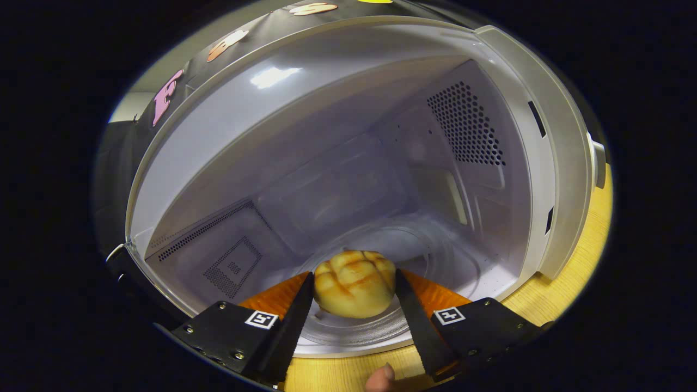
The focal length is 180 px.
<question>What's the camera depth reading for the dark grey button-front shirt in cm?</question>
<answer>This image doesn't seem to have a dark grey button-front shirt in it.</answer>
<question>At which pixel can you see the bread bun, and how far away, in cm?</question>
<answer>(355,291), 10.7 centimetres</answer>
